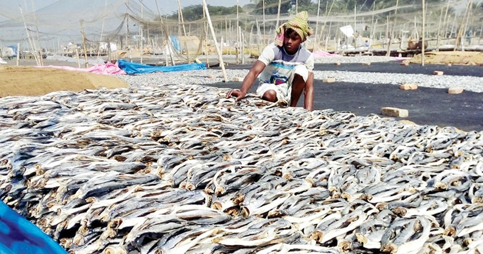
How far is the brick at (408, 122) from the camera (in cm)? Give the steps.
Edge pixels: (398, 121), (417, 124)
True size ≈ 29.8 cm
Size in the image = √((417 - 398)² + (124 - 121)²) = 19 px
Focal length ≈ 400 px
Distance from the camera = focal length × true size / size in the image = 400 × 29.8 / 19 = 627.4 cm
